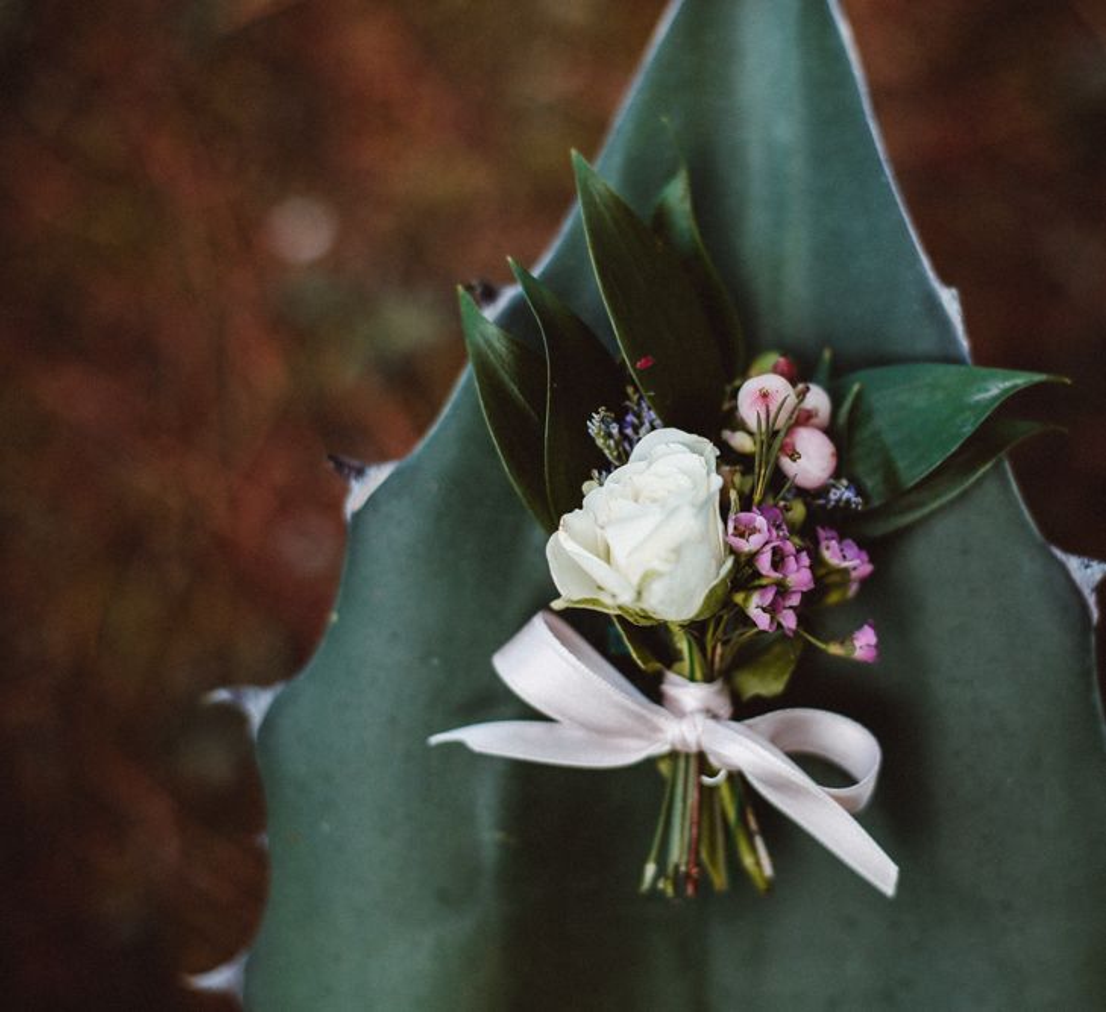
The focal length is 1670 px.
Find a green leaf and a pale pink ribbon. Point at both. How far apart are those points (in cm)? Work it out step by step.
Green leaf: at (651, 310), depth ~ 28.3 cm
Pale pink ribbon: at (680, 726), depth ~ 28.7 cm
Gap in the image plane ~ 7.1 cm
Depth gap = 28.7 - 28.3 = 0.4 cm
Straight-line distance = sqrt(gap in the image plane**2 + depth gap**2) = sqrt(7.1**2 + 0.4**2) = 7.1 cm
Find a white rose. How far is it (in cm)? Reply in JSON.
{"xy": [647, 534], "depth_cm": 24.8}
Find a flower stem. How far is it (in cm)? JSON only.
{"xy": [694, 829], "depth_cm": 29.3}
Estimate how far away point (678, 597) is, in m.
0.253
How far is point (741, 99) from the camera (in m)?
0.302
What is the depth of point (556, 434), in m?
0.275
